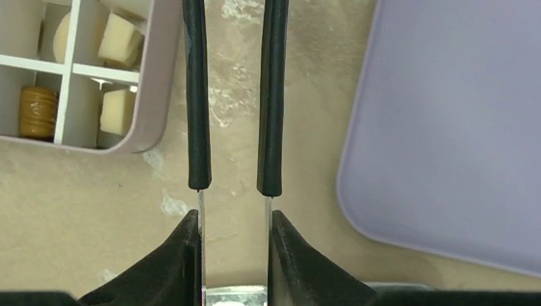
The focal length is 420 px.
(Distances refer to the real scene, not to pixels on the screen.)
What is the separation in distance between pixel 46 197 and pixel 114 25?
0.13 meters

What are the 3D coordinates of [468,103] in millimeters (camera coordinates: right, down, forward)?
(122, -30, 269)

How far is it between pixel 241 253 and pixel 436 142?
143 mm

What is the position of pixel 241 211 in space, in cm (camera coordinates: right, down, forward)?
(-2.0, 3.8, 27.2)

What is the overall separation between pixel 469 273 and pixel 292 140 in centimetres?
14.3

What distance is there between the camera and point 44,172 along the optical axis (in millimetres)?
273

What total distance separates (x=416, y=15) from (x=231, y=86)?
0.400 feet

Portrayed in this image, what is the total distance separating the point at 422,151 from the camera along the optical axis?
269 mm

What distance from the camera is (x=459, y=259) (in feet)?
0.89

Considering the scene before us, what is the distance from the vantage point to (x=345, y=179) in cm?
26.9

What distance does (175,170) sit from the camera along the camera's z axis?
0.27 metres

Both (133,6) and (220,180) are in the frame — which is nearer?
(133,6)

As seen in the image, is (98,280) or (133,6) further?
(98,280)

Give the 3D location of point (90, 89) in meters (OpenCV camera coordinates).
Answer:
(-0.106, -0.037, 0.242)

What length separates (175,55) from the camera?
0.882 ft

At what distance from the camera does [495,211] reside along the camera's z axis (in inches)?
10.60

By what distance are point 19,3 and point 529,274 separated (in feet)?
1.14

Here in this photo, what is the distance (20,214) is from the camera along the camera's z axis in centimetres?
27.3

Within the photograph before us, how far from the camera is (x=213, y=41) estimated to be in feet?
0.89

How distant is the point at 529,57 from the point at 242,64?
0.578 feet
